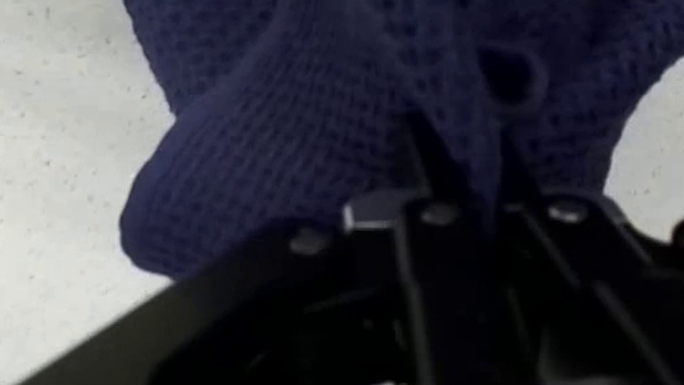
<question>camera to point <277, 116> distance pls
Report lengths in inches.</question>
<answer>6.7</answer>
<question>From this vantage point, how far off is point <476, 146>? Report lengths in inches.</question>
<answer>5.6</answer>
<question>Estimate how far from the lens point <530, 125> is. Report lengths in inches.</question>
<answer>6.2</answer>
<question>Depth of point <3, 155> from the viewer? Report lengths in inches.</question>
<answer>17.7</answer>
<question>Which is closer: point <39, 350>, point <539, 352>?</question>
<answer>point <539, 352></answer>
